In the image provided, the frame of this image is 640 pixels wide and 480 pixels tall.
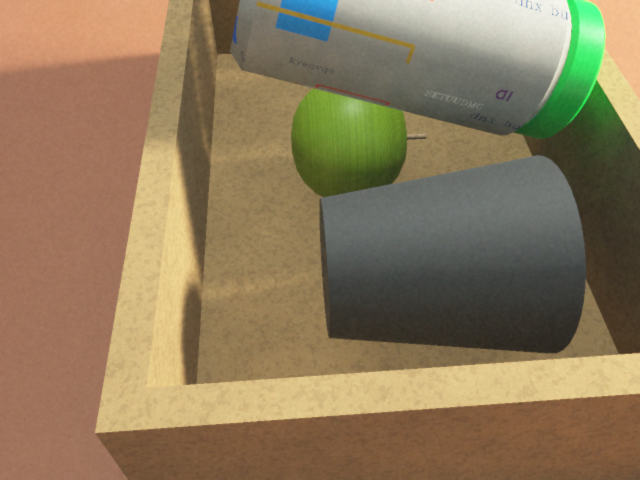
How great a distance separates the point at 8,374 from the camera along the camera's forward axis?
0.847ft

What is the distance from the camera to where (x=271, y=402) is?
168 millimetres

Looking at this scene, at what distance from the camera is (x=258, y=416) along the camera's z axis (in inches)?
6.52

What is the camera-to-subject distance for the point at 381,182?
28.7 cm

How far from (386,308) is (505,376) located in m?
0.053

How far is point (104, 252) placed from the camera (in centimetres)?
30.0

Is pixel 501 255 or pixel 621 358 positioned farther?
pixel 501 255

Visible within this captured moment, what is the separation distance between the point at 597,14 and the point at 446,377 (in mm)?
167

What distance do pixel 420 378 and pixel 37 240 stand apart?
0.218 meters

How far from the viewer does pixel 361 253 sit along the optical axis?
21.3cm

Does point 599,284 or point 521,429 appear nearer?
point 521,429

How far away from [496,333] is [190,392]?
0.110 meters

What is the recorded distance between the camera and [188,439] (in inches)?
6.72

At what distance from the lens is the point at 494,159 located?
13.24 inches

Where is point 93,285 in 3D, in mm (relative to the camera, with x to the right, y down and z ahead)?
(-106, 21, 288)

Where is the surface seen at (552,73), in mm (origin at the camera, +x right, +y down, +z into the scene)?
(90, -64, 238)

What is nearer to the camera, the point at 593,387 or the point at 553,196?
the point at 593,387
